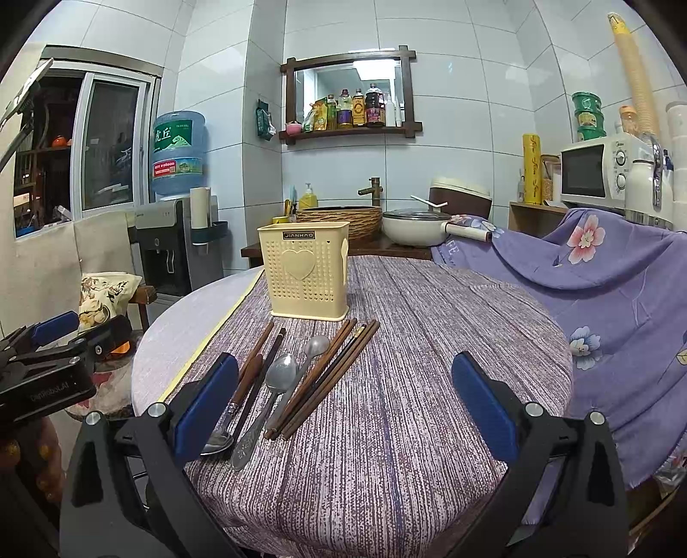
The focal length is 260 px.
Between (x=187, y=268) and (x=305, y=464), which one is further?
(x=187, y=268)

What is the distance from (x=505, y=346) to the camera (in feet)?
1.04

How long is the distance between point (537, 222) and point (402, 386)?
135.1 centimetres

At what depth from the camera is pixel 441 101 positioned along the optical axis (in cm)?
112.1

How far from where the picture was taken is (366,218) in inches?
41.17

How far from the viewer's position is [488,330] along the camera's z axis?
36.6 cm

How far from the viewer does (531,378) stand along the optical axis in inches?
9.48

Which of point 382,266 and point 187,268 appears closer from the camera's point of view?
point 382,266

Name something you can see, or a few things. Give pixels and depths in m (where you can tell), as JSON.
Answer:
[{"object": "round table", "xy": [429, 343], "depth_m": 0.351}, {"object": "dark chopstick", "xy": [264, 371], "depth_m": 0.302}, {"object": "wooden-handled spoon", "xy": [241, 393]}, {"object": "cream perforated utensil holder", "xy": [303, 270], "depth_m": 0.416}]

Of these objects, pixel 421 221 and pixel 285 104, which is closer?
pixel 421 221

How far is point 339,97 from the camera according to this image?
118.8 cm

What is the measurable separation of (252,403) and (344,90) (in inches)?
56.81

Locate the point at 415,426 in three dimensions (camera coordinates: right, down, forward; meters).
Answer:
(0.067, 0.139, 0.210)

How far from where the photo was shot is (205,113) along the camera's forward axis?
39.62 inches

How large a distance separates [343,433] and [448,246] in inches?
33.71

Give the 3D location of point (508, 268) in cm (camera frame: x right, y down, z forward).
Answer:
(53.9, -2.9, 74.4)

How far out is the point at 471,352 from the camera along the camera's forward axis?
31.7 centimetres

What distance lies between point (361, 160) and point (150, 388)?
136.4 centimetres
